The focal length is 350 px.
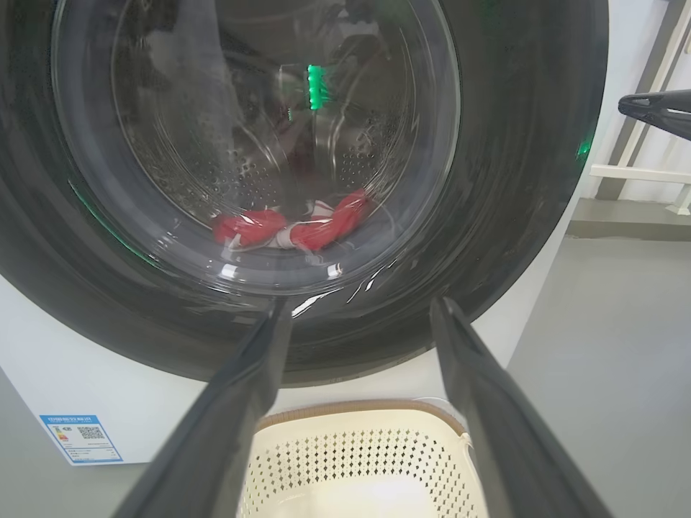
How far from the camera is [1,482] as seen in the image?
0.47 meters

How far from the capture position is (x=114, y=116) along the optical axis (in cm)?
31.0

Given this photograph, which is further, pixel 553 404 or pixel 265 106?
pixel 553 404

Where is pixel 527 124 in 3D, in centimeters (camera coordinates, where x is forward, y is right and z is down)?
(25.5, 13.4, -10.0)

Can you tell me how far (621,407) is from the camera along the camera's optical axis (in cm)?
62.9

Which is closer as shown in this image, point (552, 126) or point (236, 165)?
point (552, 126)

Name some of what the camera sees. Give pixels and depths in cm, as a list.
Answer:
- white railing (663, 173): 127.0 cm
- clothes (317, 230): 40.5 cm

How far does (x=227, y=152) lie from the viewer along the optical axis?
36.5cm

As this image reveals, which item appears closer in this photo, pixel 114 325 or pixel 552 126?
pixel 552 126

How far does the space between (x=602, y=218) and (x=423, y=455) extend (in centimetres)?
129.4

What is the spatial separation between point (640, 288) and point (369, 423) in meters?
1.04

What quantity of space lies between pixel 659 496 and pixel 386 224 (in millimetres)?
617

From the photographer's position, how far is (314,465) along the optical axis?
1.559 feet

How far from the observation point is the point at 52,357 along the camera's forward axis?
0.37 meters

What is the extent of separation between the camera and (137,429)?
17.49 inches

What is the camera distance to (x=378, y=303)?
344mm

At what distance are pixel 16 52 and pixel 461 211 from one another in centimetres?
34.0

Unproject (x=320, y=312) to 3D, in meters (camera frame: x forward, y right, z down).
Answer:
(0.353, -0.025, 0.055)
